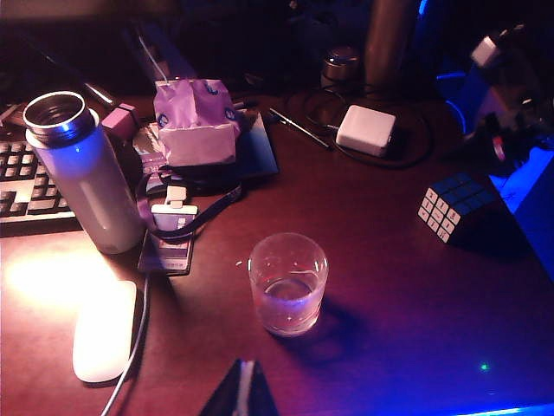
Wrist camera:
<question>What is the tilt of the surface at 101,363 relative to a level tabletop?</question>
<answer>About 8 degrees.</answer>
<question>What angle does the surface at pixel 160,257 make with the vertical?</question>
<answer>About 88 degrees.</answer>
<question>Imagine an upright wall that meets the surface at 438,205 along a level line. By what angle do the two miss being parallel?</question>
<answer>About 1 degree.</answer>
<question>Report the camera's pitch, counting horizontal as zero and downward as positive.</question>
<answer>About 51 degrees.</answer>
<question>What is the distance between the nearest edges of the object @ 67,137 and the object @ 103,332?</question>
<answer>About 4.4 centimetres.</answer>
